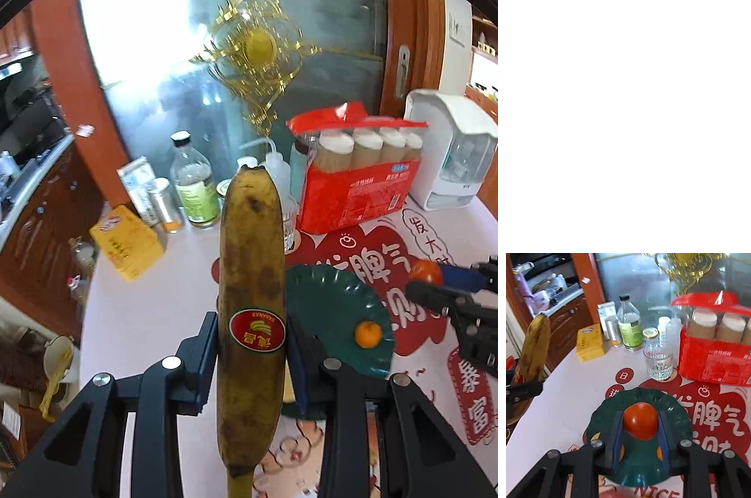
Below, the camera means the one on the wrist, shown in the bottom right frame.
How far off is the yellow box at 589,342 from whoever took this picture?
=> It's about 20.6 inches away.
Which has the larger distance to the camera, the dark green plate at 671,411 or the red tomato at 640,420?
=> Probably the dark green plate.
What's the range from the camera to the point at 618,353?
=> The camera is 20.7 inches from the point at 618,353.
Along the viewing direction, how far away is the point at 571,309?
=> Roughly 52.4 inches.
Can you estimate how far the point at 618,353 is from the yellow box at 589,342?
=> approx 4.6 inches
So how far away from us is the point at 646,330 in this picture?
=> About 18.8 inches.
